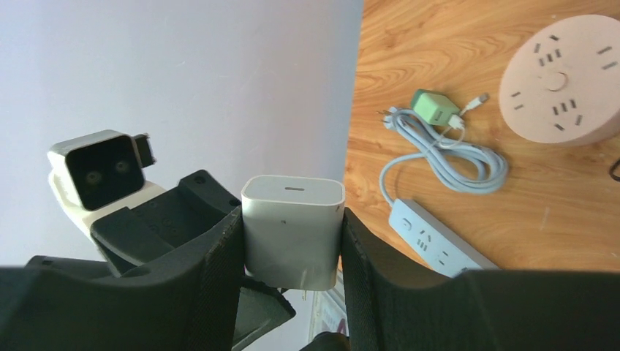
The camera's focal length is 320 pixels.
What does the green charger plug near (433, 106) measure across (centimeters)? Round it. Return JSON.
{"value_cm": 5}

